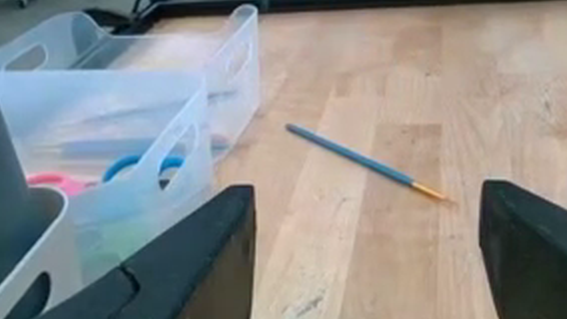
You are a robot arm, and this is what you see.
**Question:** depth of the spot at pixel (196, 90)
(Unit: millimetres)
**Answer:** 416mm

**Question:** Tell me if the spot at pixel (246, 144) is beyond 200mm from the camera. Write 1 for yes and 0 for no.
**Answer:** 1

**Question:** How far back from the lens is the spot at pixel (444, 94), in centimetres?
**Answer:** 52.7cm

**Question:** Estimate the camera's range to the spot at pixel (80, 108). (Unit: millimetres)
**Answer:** 468mm

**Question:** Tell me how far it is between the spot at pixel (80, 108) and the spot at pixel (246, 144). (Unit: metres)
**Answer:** 0.124m

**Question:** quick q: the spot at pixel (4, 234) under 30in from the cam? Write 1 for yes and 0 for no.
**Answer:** 1

